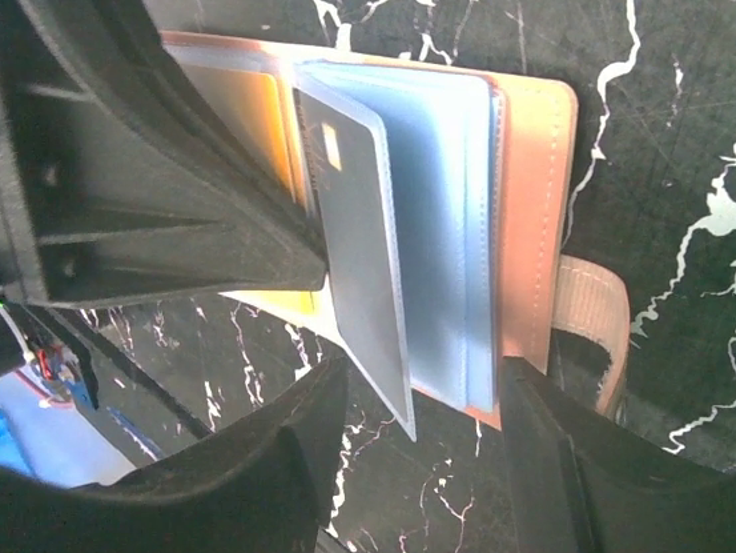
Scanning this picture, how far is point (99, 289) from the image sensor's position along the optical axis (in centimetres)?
17.1

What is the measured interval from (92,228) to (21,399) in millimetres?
666

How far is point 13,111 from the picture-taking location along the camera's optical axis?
0.135m

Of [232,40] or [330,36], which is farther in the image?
[232,40]

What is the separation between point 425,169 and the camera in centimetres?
14.3

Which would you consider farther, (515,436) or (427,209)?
(427,209)

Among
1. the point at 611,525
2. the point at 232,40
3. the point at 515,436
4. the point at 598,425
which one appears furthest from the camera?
the point at 232,40

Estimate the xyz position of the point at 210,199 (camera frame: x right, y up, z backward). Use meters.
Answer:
(-0.042, 0.021, -0.164)

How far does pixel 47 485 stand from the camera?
40 millimetres

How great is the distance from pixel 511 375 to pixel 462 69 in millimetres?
72

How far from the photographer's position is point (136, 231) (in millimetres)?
162

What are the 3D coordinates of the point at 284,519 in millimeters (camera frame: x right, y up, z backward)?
(-12, -35, -85)

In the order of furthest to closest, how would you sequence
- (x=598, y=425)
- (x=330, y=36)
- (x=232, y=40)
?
(x=232, y=40), (x=330, y=36), (x=598, y=425)

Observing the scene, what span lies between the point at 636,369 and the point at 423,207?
0.223 feet

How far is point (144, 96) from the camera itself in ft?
0.479

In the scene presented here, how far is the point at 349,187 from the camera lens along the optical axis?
14.6 cm

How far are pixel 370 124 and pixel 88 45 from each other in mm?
63

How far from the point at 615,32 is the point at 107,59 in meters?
0.110

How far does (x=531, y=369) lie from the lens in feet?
0.409

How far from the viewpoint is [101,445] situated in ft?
1.833

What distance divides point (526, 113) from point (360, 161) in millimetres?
39

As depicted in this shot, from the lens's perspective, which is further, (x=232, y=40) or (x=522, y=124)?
(x=232, y=40)

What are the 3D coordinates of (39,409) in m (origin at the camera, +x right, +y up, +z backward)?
(-0.361, -0.148, -0.672)
